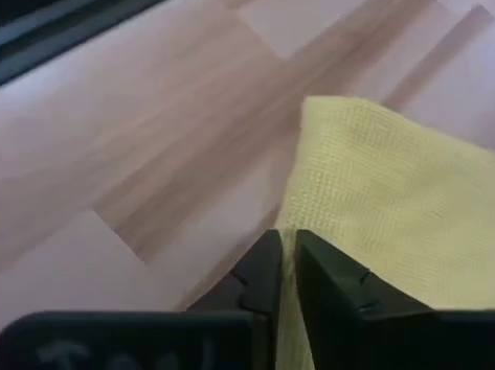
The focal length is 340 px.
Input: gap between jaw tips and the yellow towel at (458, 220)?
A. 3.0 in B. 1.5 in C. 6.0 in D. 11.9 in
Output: A.
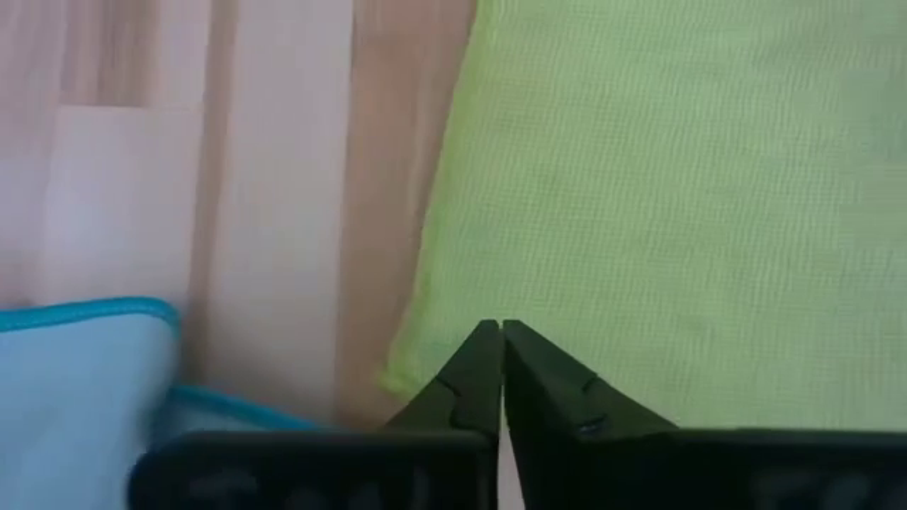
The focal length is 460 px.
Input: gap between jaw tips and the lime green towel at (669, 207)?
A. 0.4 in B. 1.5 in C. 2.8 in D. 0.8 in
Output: C.
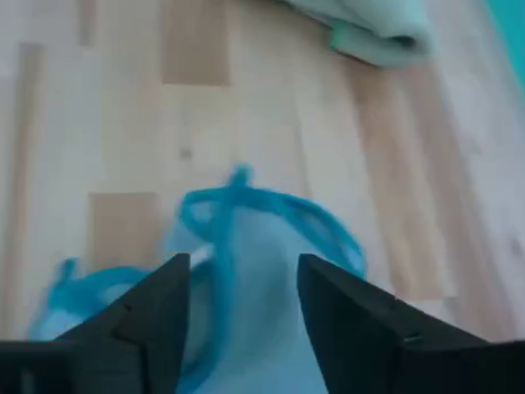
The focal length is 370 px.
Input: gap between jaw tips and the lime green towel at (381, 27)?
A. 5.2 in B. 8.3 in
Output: B.
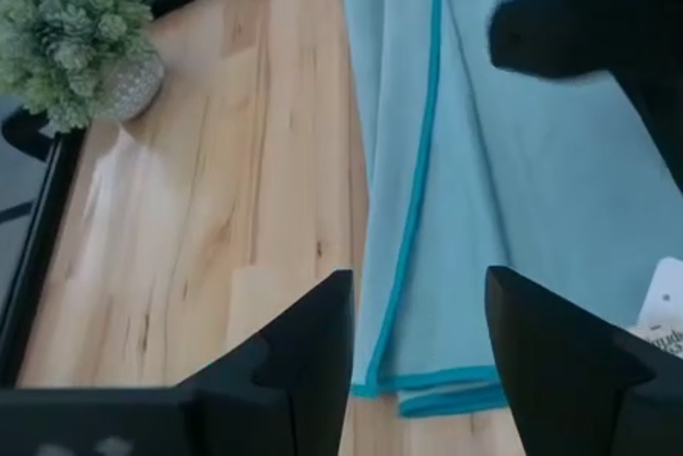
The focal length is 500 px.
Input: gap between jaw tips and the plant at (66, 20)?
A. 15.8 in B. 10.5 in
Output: A.
